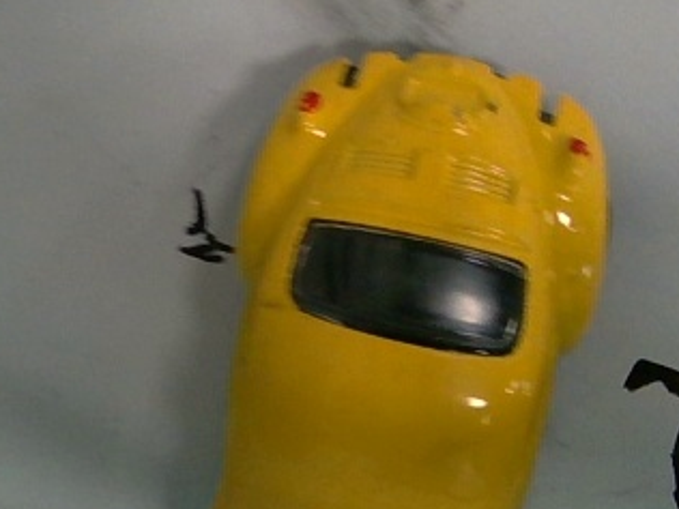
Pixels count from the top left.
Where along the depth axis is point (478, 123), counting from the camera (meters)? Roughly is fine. 0.10
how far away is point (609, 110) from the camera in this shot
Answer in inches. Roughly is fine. 4
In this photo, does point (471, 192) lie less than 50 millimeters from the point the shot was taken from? No.
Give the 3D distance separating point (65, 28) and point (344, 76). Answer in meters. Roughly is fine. 0.04
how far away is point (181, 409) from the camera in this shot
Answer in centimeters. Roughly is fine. 14
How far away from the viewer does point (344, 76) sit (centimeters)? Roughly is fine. 11
